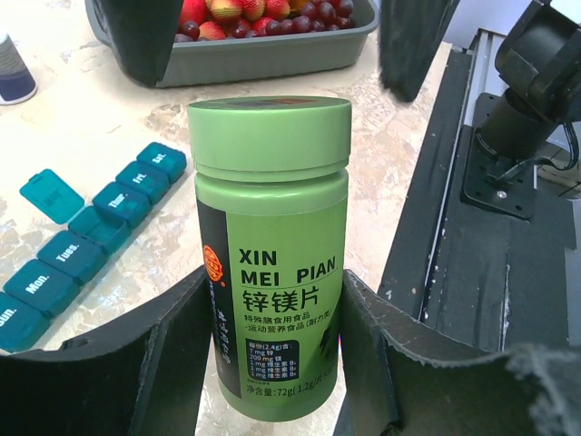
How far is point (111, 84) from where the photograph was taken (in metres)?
0.418

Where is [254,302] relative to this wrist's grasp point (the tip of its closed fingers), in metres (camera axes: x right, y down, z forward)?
(-0.004, 0.000, -0.042)

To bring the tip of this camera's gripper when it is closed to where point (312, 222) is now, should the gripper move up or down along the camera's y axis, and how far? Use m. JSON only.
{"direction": "up", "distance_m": 0.024}

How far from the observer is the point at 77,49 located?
452 millimetres

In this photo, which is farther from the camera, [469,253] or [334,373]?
[469,253]

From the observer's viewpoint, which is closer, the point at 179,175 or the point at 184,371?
the point at 184,371

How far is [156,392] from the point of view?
84 mm

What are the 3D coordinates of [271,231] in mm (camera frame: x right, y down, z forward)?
(-7, 3, 97)

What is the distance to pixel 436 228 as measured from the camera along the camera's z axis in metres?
0.344

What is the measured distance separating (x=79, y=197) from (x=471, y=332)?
1.096ft

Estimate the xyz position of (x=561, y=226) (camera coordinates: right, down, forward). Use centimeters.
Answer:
(26.2, 0.6, 34.6)

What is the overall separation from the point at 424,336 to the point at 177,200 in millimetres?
289

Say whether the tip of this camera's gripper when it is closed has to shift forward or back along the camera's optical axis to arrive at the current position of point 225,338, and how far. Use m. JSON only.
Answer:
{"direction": "back", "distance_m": 0.030}

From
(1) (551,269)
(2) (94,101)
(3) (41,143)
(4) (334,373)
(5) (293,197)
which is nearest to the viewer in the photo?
(5) (293,197)

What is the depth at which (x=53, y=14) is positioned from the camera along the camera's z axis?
19.48 inches

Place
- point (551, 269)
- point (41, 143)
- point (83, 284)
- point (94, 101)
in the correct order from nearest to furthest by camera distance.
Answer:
point (83, 284)
point (551, 269)
point (41, 143)
point (94, 101)

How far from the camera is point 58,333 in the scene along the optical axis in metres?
0.252

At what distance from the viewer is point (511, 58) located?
32.2cm

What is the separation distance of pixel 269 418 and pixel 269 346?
34 mm

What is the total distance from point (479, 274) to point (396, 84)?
0.282 metres

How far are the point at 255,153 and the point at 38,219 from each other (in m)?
0.305

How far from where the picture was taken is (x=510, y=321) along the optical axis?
28.4 cm

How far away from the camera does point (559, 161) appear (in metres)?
0.399

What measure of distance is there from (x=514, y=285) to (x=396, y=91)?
0.960ft

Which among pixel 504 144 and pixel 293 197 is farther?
pixel 504 144

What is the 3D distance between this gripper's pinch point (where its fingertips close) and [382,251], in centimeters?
19.2

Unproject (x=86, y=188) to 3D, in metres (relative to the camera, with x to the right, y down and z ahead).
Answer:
(-0.196, -0.030, 0.328)
